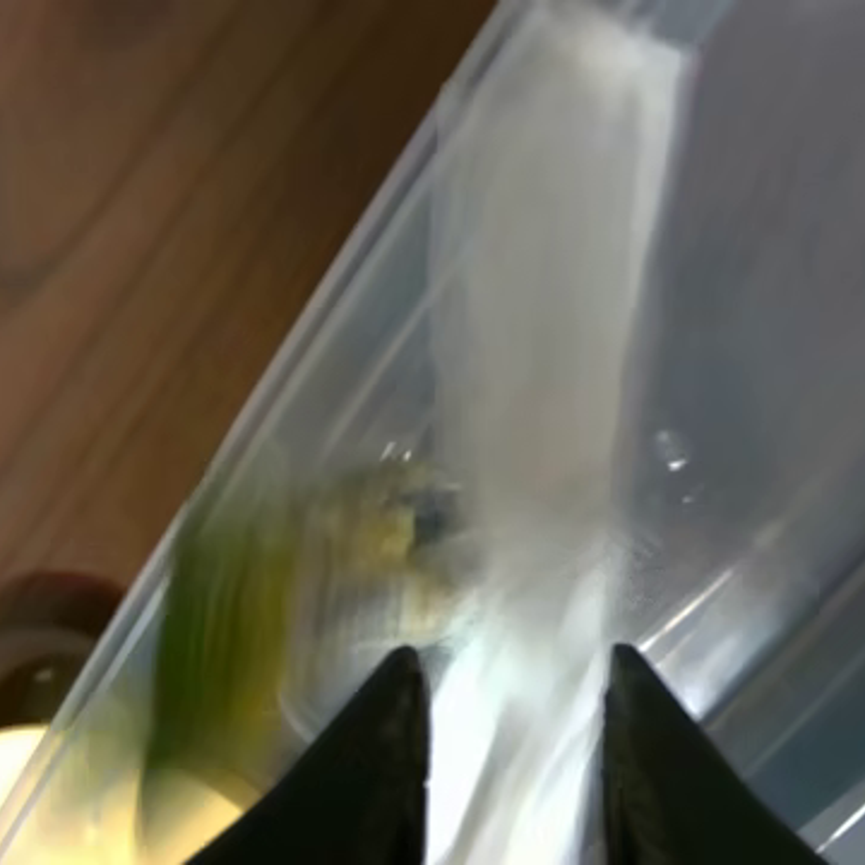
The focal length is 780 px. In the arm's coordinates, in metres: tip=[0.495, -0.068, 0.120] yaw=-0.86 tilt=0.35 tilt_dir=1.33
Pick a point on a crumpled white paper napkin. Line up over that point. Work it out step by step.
Crumpled white paper napkin: at (549, 287)
Where the gripper would land: (597, 498)
Offset right in the image ~ -0.014 m
Offset up in the image ~ 0.056 m
Image right, in the arm's axes = (cos(yaw), sin(yaw)) = (cos(-0.86), sin(-0.86)) = (0.652, -0.758)
Image up, in the arm's axes = (-sin(yaw), cos(yaw)) = (0.758, 0.652)
Move = offset right * image right + offset up * image up = -0.014 * (0.652, -0.758) + 0.056 * (0.758, 0.652) = (0.033, 0.047) m
Target = tip + move = (0.495, -0.068) + (0.033, 0.047) = (0.528, -0.021) m
Distance to move = sqrt(0.033**2 + 0.047**2) = 0.057 m
Already lined up (within 0.02 m)? 0.057 >= 0.02, so no
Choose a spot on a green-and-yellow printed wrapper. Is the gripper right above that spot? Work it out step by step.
Green-and-yellow printed wrapper: at (224, 637)
Where the gripper would land: (597, 498)
Offset right in the image ~ -0.113 m
Offset up in the image ~ -0.050 m
Image right, in the arm's axes = (cos(yaw), sin(yaw)) = (cos(-0.86), sin(-0.86)) = (0.652, -0.758)
Image up, in the arm's axes = (-sin(yaw), cos(yaw)) = (0.758, 0.652)
Move = offset right * image right + offset up * image up = -0.113 * (0.652, -0.758) + (-0.050) * (0.758, 0.652) = (-0.112, 0.053) m
Target = tip + move = (0.495, -0.068) + (-0.112, 0.053) = (0.383, -0.015) m
Distance to move = sqrt((-0.112)**2 + 0.053**2) = 0.124 m
Lined up (within 0.02 m)? 0.124 >= 0.02, so no
